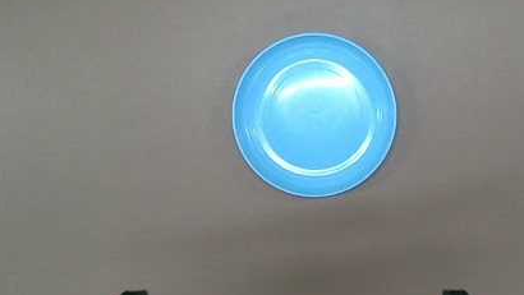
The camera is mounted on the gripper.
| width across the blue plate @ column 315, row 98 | 20 cm |
